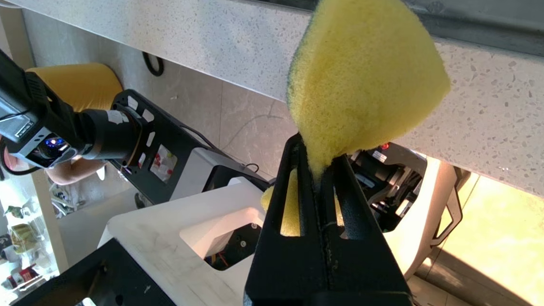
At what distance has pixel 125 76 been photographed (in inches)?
85.32

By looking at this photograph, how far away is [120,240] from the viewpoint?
0.260 meters

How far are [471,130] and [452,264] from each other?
1136 mm

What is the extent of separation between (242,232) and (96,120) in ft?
0.994

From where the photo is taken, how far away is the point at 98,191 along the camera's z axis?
3.049m

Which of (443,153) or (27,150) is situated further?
(27,150)

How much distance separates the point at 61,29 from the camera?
255.6 cm

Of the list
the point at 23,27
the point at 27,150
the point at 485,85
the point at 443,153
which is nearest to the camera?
the point at 485,85

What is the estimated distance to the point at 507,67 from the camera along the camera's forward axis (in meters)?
0.231

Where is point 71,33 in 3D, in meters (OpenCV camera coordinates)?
(-1.571, -0.934, 2.469)

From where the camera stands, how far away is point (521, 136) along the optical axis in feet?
0.788

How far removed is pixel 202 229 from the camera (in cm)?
33.9

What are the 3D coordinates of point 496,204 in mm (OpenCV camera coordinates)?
(777, 179, 1031)

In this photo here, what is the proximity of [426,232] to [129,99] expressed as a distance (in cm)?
90.7

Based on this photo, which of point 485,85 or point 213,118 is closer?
point 485,85

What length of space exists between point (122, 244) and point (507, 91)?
0.335 metres

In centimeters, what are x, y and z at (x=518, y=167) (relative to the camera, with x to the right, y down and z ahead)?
(20.6, 1.2, 24.8)

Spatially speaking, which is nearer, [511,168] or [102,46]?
[511,168]

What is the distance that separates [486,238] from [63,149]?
127.8 cm

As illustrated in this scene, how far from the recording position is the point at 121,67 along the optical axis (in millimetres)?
2183

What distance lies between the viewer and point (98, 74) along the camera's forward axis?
2.143 m

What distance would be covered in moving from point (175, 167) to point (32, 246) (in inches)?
52.33

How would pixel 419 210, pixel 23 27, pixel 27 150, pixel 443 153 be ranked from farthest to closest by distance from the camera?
pixel 23 27, pixel 419 210, pixel 27 150, pixel 443 153
